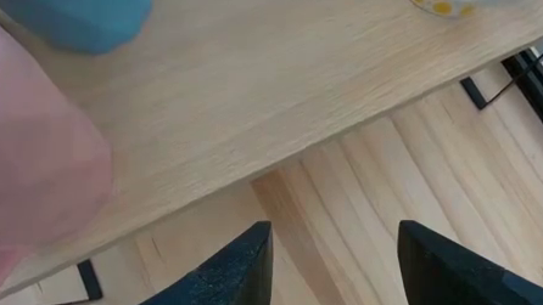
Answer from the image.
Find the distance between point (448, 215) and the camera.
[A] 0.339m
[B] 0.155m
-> [A] 0.339m
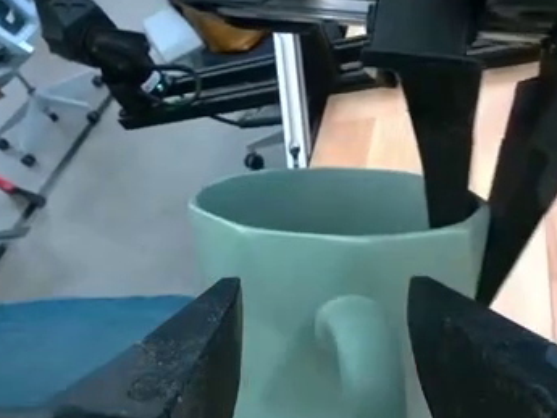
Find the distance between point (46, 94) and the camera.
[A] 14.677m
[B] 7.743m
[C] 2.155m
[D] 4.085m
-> [C] 2.155m
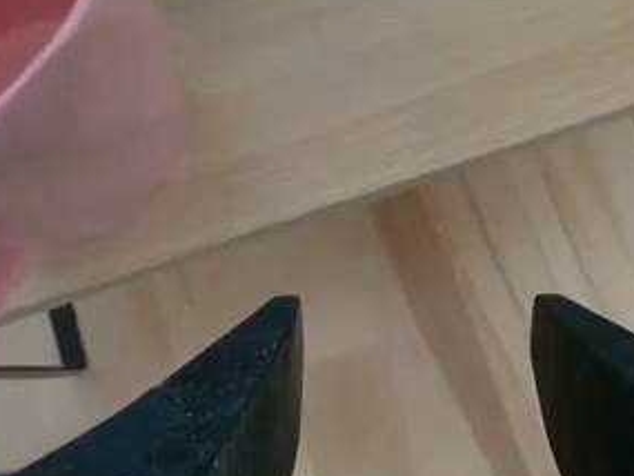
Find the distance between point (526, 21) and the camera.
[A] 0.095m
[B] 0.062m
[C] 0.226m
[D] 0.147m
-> [C] 0.226m
